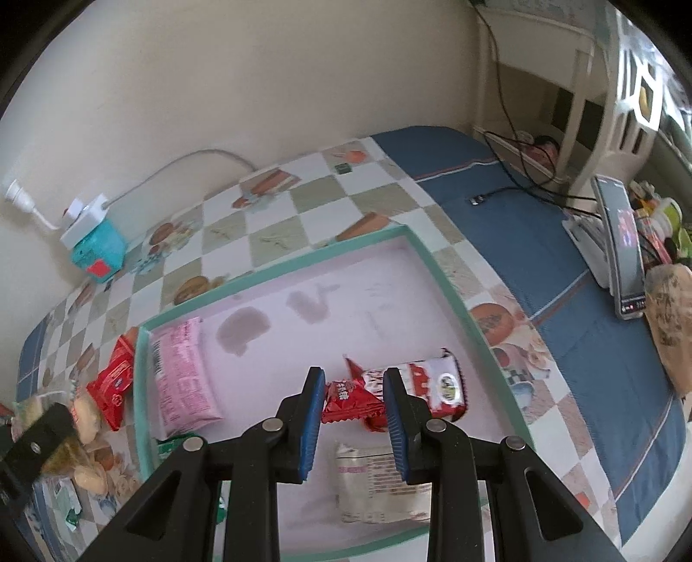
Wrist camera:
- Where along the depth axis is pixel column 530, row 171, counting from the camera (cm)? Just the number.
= 32.8
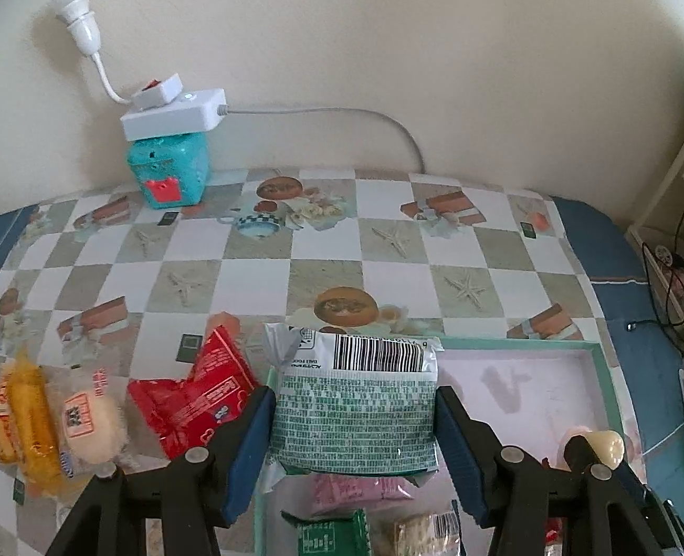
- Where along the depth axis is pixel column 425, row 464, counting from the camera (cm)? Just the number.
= 9.9
